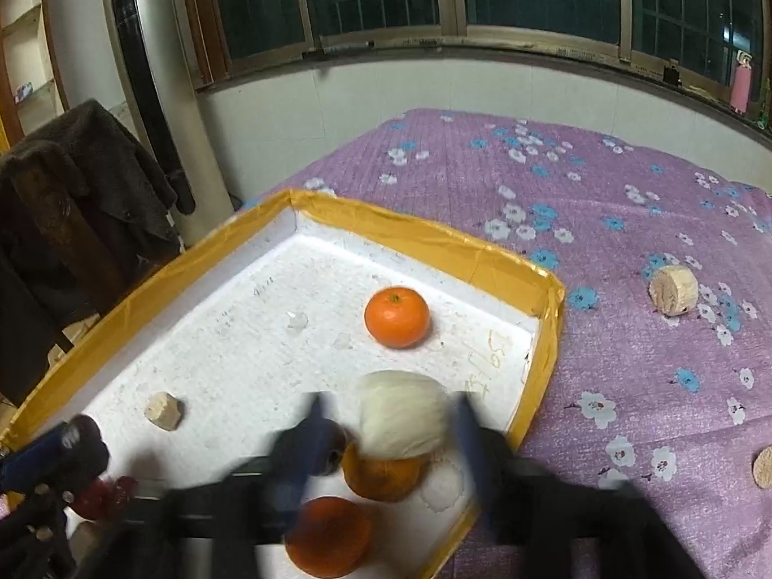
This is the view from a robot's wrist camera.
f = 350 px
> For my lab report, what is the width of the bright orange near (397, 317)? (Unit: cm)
I'd say 3.4 centimeters.
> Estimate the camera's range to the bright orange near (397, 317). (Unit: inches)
Roughly 7.0 inches from the viewpoint.
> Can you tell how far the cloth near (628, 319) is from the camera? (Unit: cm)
The cloth near (628, 319) sits about 18.9 centimeters away.
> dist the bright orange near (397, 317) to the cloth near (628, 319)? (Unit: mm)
My estimate is 153 millimeters.
